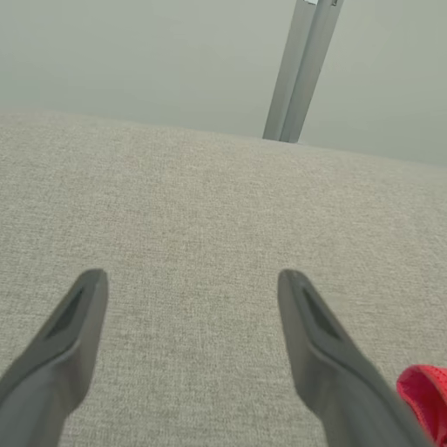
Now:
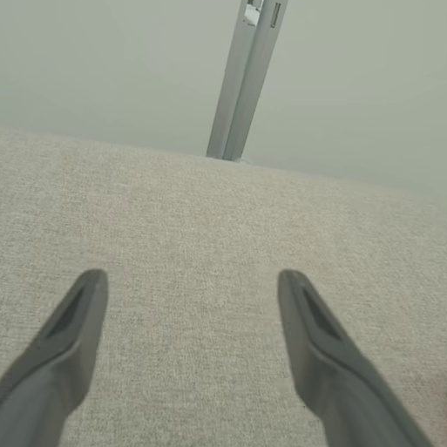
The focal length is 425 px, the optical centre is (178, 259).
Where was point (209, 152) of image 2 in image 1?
[266, 131]
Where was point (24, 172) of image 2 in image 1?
[100, 156]
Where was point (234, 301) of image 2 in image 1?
[318, 282]
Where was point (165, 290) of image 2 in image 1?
[248, 269]
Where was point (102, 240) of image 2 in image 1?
[182, 220]
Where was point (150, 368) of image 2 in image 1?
[241, 344]
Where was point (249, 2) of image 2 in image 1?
out of view
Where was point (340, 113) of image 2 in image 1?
[404, 93]
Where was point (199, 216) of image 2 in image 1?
[273, 197]
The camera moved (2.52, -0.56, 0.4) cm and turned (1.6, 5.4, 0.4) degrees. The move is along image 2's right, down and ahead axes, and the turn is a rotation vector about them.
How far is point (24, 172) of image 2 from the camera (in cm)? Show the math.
In image 1: (100, 156)
Lens distortion: small
With the camera's turn undone = (100, 156) rotated by (-1.6, -5.4, -0.4) degrees = (58, 167)
Shift in x = 58 - 24 = 34 px
Pixels from centre = 58 - 178 = -120 px
Depth = (focal length * move right - pixels from centre * move ahead) / shift = (425 * 2.52 - (-120) * 0.4) / 34 = (1071 - (-48)) / 34 = 1119 / 34 = 32.9 cm
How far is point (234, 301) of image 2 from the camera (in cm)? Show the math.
In image 1: (318, 282)
Lens distortion: small
With the camera's turn undone = (318, 282) rotated by (-1.6, -5.4, -0.4) degrees = (275, 292)
Shift in x = 275 - 234 = 41 px
Pixels from centre = 275 - 178 = 97 px
Depth = (focal length * move right - pixels from centre * move ahead) / shift = (425 * 2.52 - 97 * 0.4) / 41 = (1071 - 38.8) / 41 = 1032.2 / 41 = 25.2 cm
